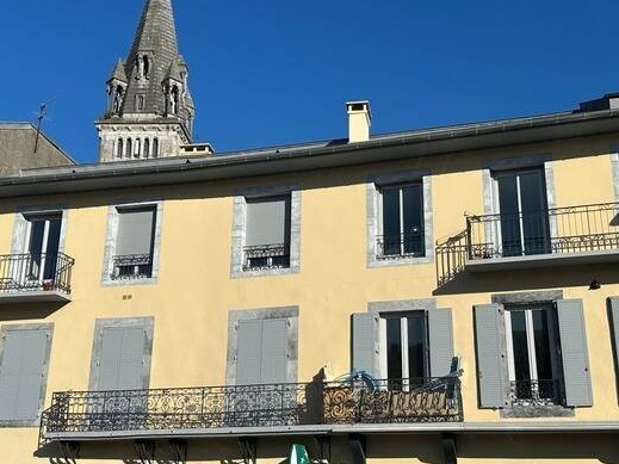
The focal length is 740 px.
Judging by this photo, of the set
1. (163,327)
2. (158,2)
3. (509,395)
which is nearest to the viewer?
(509,395)

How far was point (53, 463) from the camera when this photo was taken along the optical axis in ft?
50.3

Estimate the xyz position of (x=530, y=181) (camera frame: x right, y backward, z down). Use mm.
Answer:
(4397, -14612, -997)

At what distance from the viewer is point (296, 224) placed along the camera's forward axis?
620 inches

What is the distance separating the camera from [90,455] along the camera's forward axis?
15253 mm

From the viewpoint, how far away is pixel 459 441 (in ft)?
43.2

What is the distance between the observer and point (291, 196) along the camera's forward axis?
52.7 feet

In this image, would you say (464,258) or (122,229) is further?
(122,229)

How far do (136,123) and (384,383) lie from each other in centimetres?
5396

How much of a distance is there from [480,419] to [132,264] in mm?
8273

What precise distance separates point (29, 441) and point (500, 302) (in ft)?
33.1

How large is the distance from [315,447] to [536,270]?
17.6 ft

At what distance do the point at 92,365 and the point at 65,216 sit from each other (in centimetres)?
363

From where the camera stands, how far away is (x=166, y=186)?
17.0m

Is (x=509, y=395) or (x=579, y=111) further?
(x=579, y=111)

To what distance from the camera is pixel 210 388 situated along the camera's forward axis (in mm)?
15003

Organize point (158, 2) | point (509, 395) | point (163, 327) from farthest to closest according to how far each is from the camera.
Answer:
point (158, 2)
point (163, 327)
point (509, 395)

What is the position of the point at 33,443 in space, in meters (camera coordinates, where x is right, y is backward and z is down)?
(-5.73, -15.56, 4.40)

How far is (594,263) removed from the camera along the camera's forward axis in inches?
527

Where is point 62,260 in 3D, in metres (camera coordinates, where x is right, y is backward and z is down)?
(-5.55, -16.94, 0.65)

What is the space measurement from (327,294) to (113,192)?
575 cm

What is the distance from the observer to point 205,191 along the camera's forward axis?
16.7m

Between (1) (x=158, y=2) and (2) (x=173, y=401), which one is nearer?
(2) (x=173, y=401)
